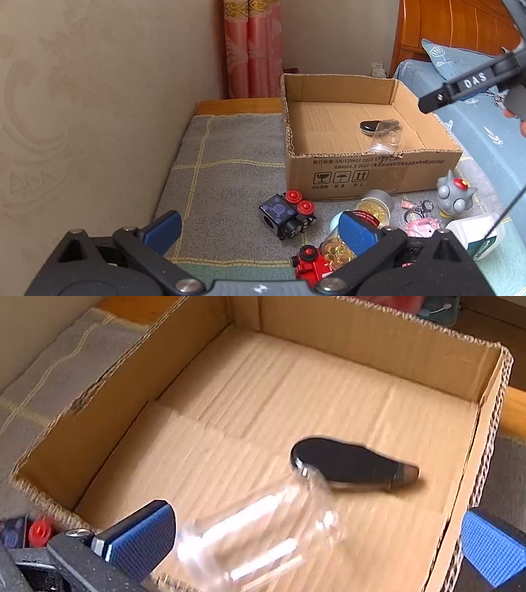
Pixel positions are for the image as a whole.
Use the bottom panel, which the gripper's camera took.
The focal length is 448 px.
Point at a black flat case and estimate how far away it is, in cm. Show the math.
Position in the image: (350, 464)
Opposite edges: (290, 455), (417, 481)
Span in pixels = sqrt((417 - 290)**2 + (481 - 455)**2) = 130 px
Physical span ~ 8.7 cm
Depth = focal length * physical span / span in pixels = 448 * 8.7 / 130 = 30.0 cm
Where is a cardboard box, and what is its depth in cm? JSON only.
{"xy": [360, 320], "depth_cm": 34.9}
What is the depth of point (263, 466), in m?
0.304
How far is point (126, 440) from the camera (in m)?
0.313
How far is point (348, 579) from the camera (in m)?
0.253
